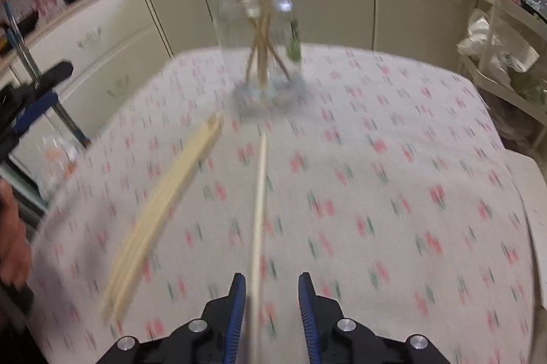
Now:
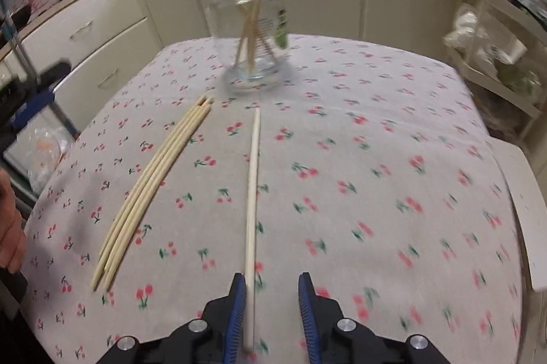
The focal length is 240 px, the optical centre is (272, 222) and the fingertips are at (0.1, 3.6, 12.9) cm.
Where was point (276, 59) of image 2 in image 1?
[289, 75]
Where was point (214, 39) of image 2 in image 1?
[223, 52]
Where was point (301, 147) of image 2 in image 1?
[316, 175]
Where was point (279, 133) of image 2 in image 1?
[293, 158]
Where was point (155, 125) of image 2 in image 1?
[163, 146]
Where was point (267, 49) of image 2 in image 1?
[279, 63]
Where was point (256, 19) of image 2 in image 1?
[267, 31]
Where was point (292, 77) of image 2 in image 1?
[306, 95]
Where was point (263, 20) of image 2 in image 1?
[274, 33]
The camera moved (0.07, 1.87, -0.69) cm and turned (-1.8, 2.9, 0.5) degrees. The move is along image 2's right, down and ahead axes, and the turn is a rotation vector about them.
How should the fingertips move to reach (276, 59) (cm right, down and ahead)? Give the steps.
Same point in image 1: (289, 75)
Lens distortion: too large to triangulate
Depth by eye ≈ 22.1 cm
Right of the camera ≈ 0.4 cm
Down from the camera ≈ -18.2 cm
From the fingertips = (right, down, depth) - fingertips = (0.4, -18.2, 22.1) - (0.1, 3.6, 12.9) = (0.3, -21.8, 9.2) cm
Between the fingers? no
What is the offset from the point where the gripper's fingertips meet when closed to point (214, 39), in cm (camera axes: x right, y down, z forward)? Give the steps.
Same point in image 1: (223, 52)
Lens distortion: too large to triangulate
Depth by eye ≈ 20.0 cm
Right of the camera ≈ -6.4 cm
Down from the camera ≈ -20.2 cm
From the fingertips = (right, down, depth) - fingertips = (-6.4, -20.2, 20.0) - (0.1, 3.6, 12.9) = (-6.5, -23.8, 7.1) cm
Between the fingers? no
